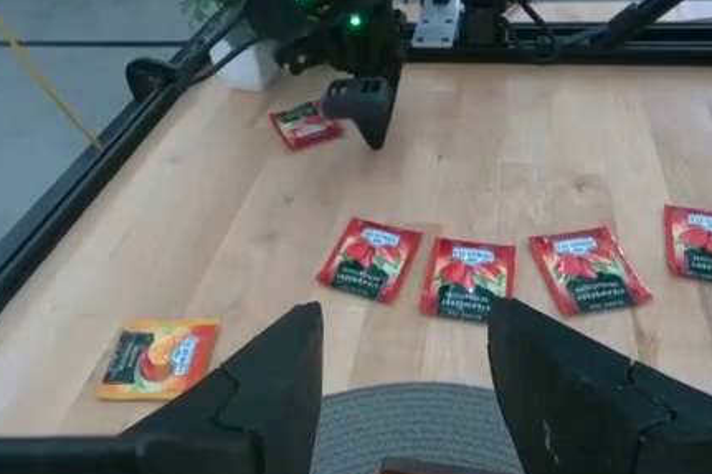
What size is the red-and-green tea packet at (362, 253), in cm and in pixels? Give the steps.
True size ~ 6.5 cm
Opposite edges: (337, 242), (405, 273)
Size in the image = sqrt((405 - 337)**2 + (273 - 242)**2) = 75 px
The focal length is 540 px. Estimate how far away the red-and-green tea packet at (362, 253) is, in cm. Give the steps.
Depth = focal length * true size / size in the image = 540 * 6.5 / 75 = 46.8 cm
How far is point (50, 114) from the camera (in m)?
2.510
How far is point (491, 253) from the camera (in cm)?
42.7
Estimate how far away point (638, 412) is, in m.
0.061
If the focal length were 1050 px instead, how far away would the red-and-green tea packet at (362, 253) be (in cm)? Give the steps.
Depth = focal length * true size / size in the image = 1050 * 6.5 / 75 = 91.0 cm
